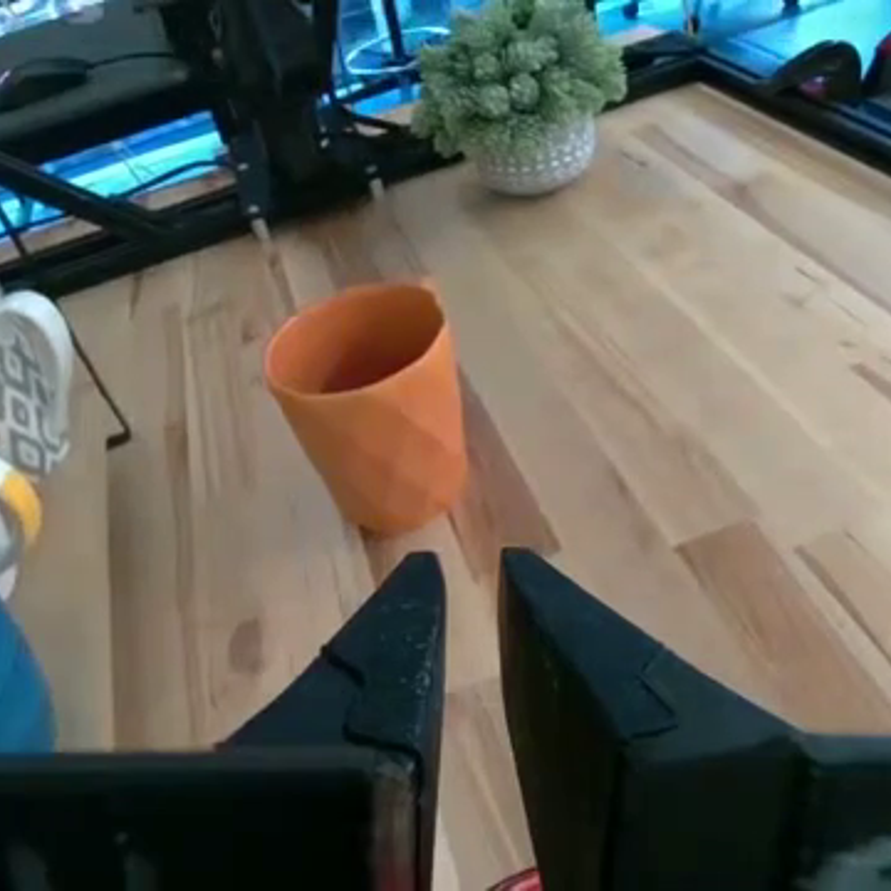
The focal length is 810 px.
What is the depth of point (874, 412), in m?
0.387
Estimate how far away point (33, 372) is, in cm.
40.2
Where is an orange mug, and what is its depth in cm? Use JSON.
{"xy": [407, 446], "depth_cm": 36.5}
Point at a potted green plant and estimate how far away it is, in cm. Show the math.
Location: (520, 75)
Edge pixels: (424, 97), (619, 97)
Size in pixels = 619 - 424 = 195 px
Actual size: about 14.1 cm
Depth = focal length * actual size / size in pixels = 810 * 14.1 / 195 = 58.6 cm
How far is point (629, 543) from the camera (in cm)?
36.5
